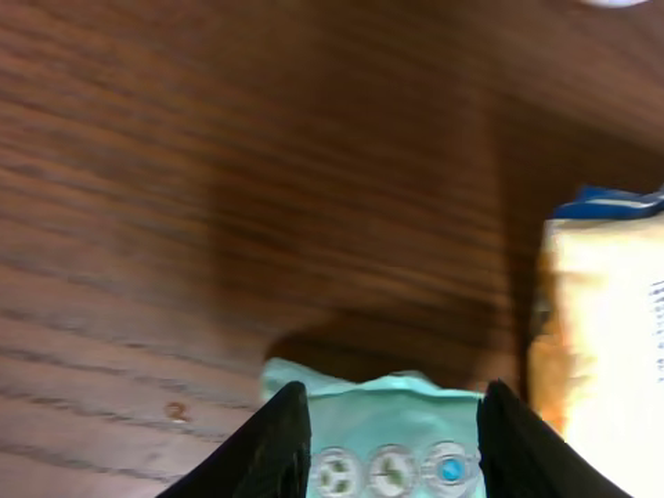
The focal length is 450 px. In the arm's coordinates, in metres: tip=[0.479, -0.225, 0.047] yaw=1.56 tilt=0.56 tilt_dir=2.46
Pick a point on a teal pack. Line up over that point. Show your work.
Teal pack: pixel (392, 423)
Spot straight below the gripper: (330, 351)
Gap right in the picture ≈ 0.012 m
Gap up in the picture ≈ -0.016 m
Picture right, in the arm's axes = (cos(yaw), sin(yaw)) = (cos(1.56), sin(1.56)) = (0.011, 1.000)
Picture up, in the arm's axes = (-sin(yaw), cos(yaw)) = (-1.000, 0.011)
Move = gap right × picture right + gap up × picture up = 0.012 × (0.011, 1.000) + (-0.016) × (-1.000, 0.011) = (0.016, 0.012) m
New position = tip + move = (0.479, -0.225) + (0.016, 0.012) = (0.495, -0.213) m
Distance to move = √(0.016² + 0.012²) = 0.02000 m
Lined up to begin with (within 0.02 m)? 0.02000 ≥ 0.02, so no
